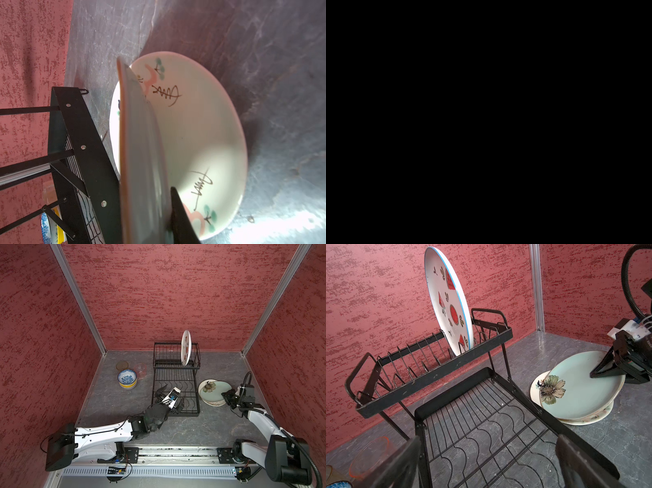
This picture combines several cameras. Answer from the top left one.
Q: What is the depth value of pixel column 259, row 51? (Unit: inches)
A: The depth is 4.2 in.
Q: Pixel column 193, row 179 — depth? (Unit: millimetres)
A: Approximately 148 mm.
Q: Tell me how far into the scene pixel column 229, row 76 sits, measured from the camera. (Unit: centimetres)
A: Looks like 12.2 cm.
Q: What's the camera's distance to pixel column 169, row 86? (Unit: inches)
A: Estimated at 5.8 in.
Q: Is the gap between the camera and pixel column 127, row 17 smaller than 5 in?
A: No
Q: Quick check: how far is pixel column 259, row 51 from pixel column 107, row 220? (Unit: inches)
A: My estimate is 9.9 in.
